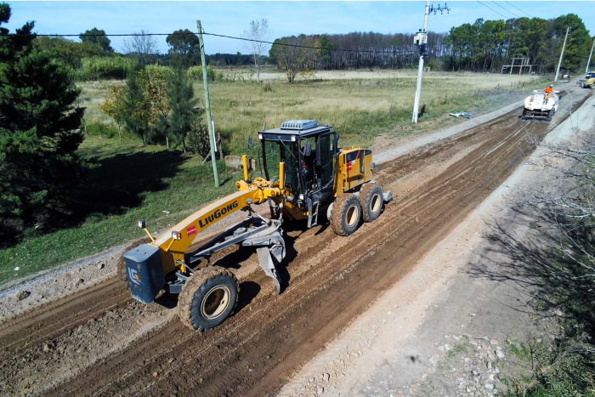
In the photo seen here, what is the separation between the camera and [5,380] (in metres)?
5.09

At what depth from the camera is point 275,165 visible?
8.02 metres

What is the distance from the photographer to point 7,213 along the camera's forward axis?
990 centimetres

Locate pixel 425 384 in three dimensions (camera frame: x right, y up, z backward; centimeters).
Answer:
(173, -251, -493)

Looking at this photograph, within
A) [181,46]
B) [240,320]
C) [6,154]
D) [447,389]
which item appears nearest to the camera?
[447,389]

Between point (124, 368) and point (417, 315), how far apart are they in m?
4.71

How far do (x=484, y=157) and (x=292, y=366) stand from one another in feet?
48.7

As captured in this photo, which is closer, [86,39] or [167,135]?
[167,135]

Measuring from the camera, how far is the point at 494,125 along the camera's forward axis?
938 inches

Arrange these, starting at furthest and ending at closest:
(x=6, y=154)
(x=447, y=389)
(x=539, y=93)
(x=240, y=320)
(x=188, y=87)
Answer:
(x=539, y=93), (x=188, y=87), (x=6, y=154), (x=240, y=320), (x=447, y=389)

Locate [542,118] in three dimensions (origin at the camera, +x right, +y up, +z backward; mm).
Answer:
(16560, 5396, -24625)

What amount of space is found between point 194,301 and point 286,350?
1.59 metres

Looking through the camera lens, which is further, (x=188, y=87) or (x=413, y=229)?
(x=188, y=87)

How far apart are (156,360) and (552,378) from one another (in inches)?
215

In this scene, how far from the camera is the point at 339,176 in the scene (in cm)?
932

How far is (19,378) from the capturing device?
512 cm

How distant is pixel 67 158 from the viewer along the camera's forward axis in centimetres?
1075

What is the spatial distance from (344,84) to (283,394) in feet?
185

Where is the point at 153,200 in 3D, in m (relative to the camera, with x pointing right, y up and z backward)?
(-4.88, -0.06, -12.36)

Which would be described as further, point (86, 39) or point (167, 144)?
point (86, 39)

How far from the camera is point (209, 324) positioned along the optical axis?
5844 mm

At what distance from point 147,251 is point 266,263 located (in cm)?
214

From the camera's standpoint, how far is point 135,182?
47.4 feet
